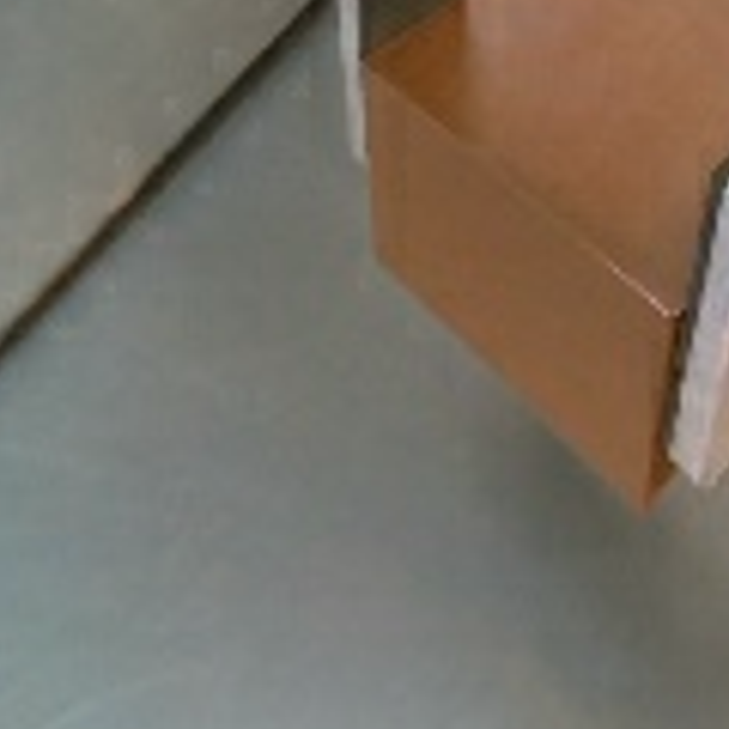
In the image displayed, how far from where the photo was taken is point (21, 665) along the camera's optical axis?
0.251 metres

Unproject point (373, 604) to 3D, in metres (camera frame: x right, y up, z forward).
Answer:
(0.003, -0.046, 0.241)

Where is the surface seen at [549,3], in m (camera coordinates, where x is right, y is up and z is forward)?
(0.032, 0.047, 0.164)

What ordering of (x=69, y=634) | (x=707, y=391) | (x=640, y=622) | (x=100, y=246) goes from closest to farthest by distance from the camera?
1. (x=707, y=391)
2. (x=640, y=622)
3. (x=69, y=634)
4. (x=100, y=246)

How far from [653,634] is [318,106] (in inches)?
7.06

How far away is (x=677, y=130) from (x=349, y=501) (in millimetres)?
137

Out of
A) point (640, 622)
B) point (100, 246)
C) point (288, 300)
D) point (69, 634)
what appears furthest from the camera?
point (100, 246)

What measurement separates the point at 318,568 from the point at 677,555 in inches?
3.63

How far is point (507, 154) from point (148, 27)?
20.7cm

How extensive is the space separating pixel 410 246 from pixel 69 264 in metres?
0.172

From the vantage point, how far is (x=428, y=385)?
0.888 feet

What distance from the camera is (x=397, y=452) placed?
0.858ft

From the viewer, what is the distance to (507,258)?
14.5 centimetres

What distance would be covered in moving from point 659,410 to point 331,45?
0.239 meters

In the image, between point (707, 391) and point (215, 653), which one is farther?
point (215, 653)

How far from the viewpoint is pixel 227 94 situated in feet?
1.123

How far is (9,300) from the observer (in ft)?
0.978

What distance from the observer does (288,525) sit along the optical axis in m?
0.257

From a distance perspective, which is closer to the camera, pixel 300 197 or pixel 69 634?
pixel 69 634

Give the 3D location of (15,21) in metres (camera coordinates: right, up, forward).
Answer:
(-0.102, 0.076, 0.301)

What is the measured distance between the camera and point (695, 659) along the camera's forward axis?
0.219m

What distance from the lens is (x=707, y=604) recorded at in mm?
225

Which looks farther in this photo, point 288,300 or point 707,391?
point 288,300
